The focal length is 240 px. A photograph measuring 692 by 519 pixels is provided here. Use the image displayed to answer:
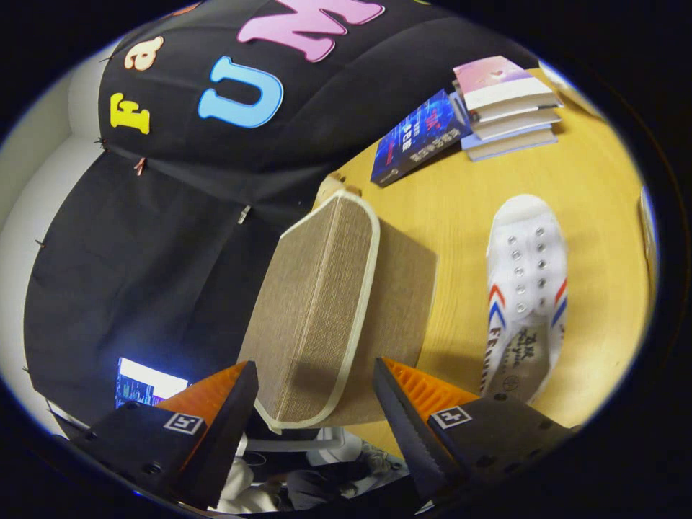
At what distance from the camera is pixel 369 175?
0.633 m

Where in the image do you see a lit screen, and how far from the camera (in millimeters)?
(148, 381), 531 millimeters

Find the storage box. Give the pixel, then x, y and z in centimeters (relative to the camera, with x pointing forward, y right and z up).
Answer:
[317,310], at (20.6, -2.5, -5.2)

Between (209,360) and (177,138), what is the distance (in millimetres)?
1251

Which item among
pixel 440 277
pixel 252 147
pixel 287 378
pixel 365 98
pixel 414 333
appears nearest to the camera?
pixel 287 378

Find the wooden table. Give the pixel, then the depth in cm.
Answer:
(461,194), 33.9 cm

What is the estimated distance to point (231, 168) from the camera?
0.971m

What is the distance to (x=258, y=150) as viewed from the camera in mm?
848

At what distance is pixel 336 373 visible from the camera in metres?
0.201

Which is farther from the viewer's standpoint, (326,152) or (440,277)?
(326,152)

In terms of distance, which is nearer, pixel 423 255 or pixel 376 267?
pixel 376 267

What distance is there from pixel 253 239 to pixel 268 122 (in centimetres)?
69.2

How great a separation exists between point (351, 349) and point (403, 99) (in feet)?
2.455

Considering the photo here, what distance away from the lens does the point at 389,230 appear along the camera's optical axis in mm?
275

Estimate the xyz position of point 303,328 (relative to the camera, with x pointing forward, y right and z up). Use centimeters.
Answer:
(19.7, -3.7, -6.9)

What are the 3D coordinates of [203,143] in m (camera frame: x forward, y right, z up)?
(0.790, -0.607, 0.611)

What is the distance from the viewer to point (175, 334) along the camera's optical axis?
2.845ft

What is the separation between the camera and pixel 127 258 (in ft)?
2.630

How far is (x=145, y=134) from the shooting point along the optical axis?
0.669m

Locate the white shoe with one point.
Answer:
(525,288)

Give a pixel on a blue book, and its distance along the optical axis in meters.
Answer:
(418, 137), 0.382 meters

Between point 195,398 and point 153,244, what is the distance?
3.987ft
